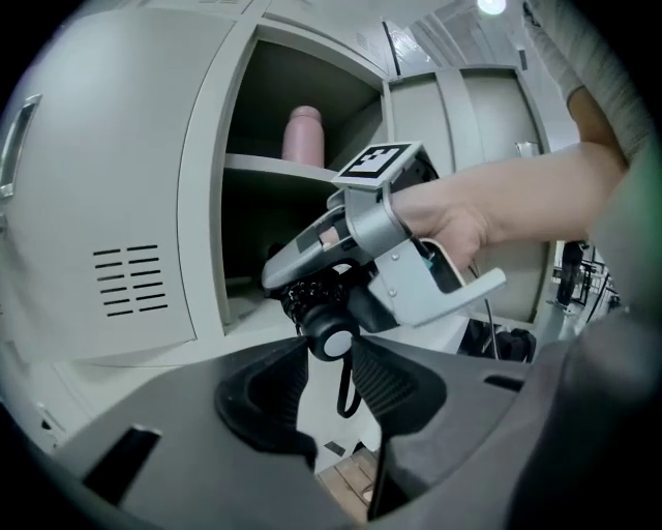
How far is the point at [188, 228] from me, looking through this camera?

10.7 cm.

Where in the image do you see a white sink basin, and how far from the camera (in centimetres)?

The camera can't see the white sink basin from here.

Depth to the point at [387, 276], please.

10.8 cm.

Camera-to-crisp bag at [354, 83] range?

I'd need a view that shows the crisp bag, and this one doesn't.

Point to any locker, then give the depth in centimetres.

[202, 207], 11.1 cm

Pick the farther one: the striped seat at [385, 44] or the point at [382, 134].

No striped seat in view, so I can't say.

